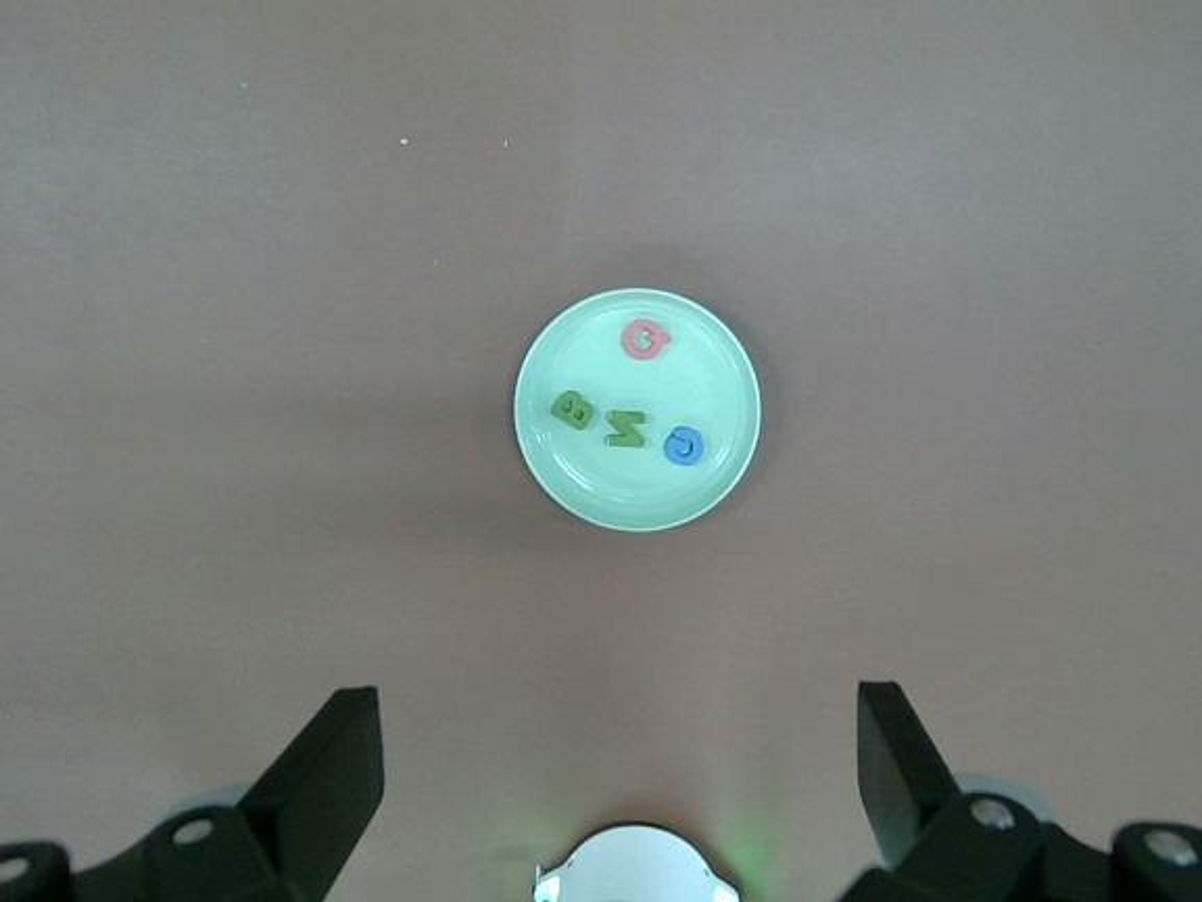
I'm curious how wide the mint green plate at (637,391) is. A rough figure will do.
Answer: 8 inches
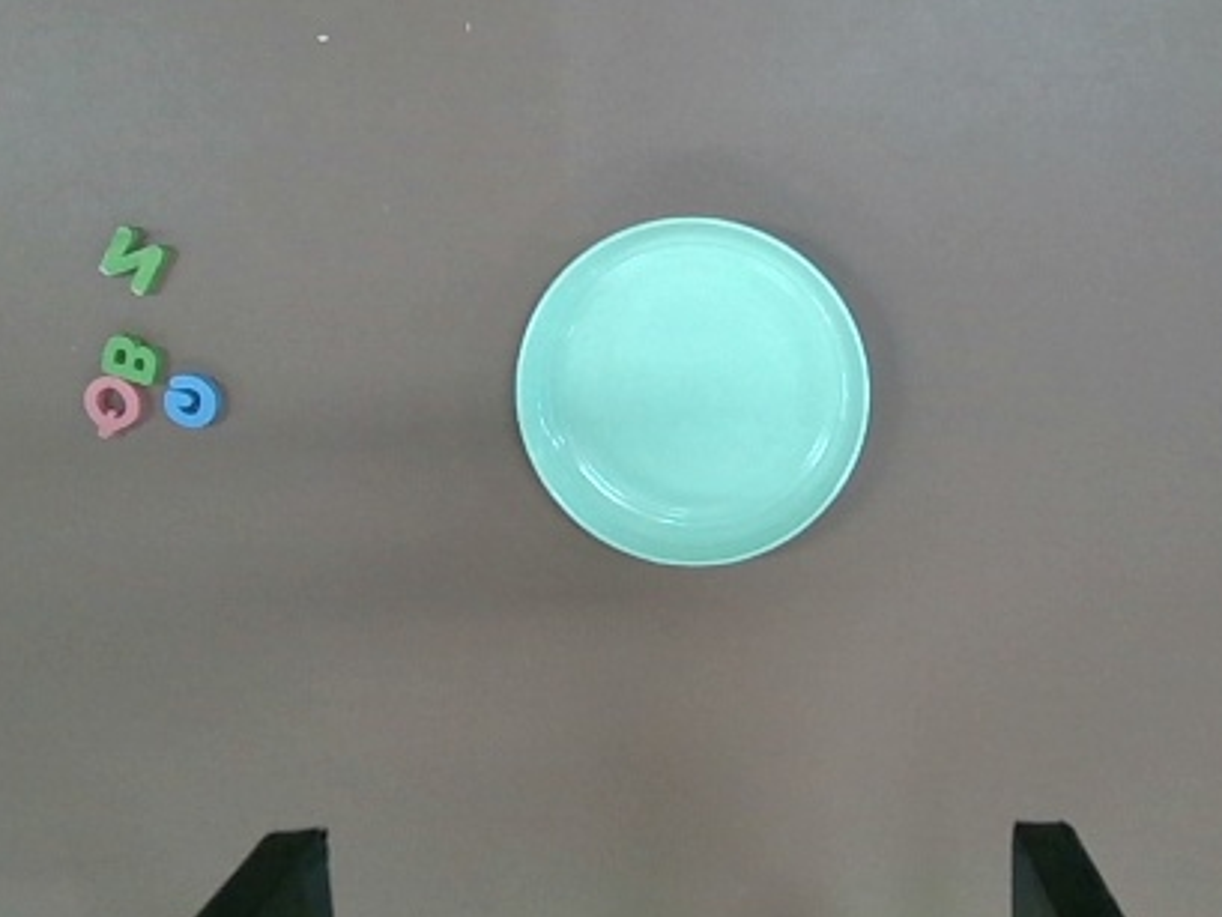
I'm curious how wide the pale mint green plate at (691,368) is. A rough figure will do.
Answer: 8 inches
